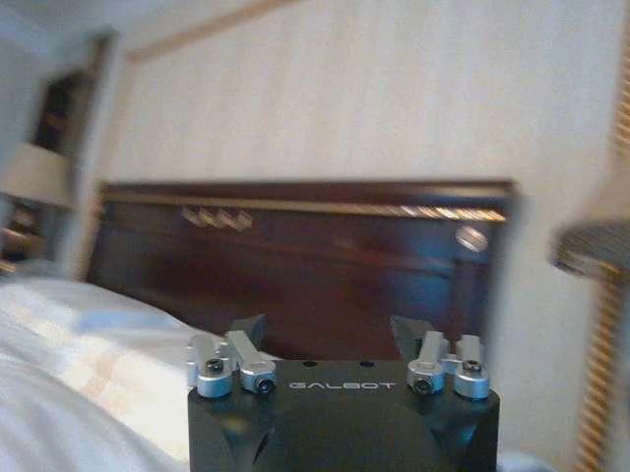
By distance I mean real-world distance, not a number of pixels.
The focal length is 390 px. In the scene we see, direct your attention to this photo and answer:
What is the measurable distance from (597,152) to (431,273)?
43.3cm

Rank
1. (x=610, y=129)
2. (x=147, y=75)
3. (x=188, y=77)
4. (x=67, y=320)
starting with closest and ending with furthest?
1. (x=610, y=129)
2. (x=67, y=320)
3. (x=188, y=77)
4. (x=147, y=75)

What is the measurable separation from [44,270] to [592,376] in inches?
90.03

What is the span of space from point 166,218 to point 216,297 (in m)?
0.495

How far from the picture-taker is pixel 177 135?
1.828 metres

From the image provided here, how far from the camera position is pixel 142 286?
1668mm

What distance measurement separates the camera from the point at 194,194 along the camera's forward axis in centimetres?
153.2

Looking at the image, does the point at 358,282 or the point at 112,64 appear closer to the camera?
the point at 358,282

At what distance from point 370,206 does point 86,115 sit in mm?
2361

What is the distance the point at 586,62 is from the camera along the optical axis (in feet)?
2.851

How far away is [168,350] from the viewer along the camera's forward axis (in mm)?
876

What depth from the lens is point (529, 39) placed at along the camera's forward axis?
0.954m

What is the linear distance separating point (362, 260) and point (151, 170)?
133.6 centimetres

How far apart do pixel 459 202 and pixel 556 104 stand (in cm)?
31.4

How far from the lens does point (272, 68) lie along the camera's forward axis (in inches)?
59.49

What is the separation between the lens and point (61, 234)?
94.64 inches

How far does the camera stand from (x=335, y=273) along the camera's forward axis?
1076 mm

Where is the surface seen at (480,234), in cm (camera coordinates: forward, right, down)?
(86.6, 38.3, -0.9)

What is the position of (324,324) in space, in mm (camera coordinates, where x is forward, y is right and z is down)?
(1065, 38, 236)

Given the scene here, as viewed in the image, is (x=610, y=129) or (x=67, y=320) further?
(x=67, y=320)

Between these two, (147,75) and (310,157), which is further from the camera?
(147,75)

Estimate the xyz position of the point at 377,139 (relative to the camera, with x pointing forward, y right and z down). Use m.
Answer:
(1.148, 0.199, -0.296)

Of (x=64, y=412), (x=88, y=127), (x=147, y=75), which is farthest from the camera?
(x=88, y=127)
